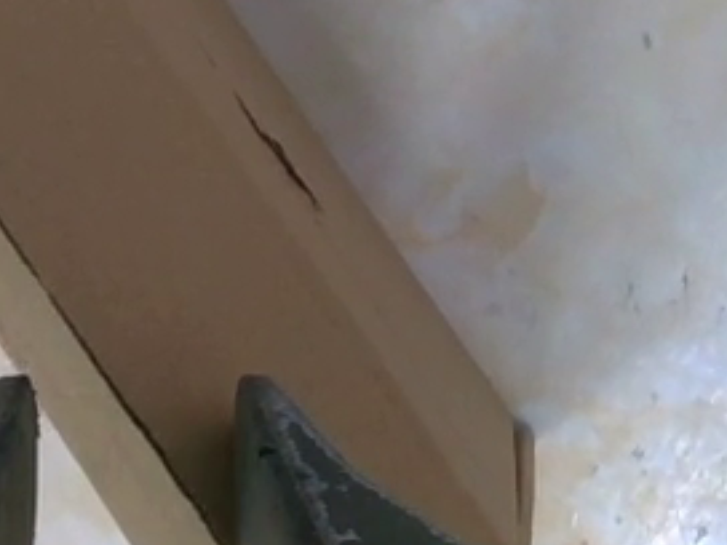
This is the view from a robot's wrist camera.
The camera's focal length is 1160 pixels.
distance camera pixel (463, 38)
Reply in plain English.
Its depth is about 0.263 m.
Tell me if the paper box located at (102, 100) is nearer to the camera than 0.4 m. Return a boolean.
True
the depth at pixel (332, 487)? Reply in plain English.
Maybe 0.106 m.
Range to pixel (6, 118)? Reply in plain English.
Estimated at 0.151 m.
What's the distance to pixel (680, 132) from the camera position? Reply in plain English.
Depth: 0.260 m.
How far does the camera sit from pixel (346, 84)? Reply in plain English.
About 0.268 m from the camera.
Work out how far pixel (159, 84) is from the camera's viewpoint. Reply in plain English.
0.178 m or so.
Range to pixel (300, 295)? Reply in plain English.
I'd estimate 0.184 m.
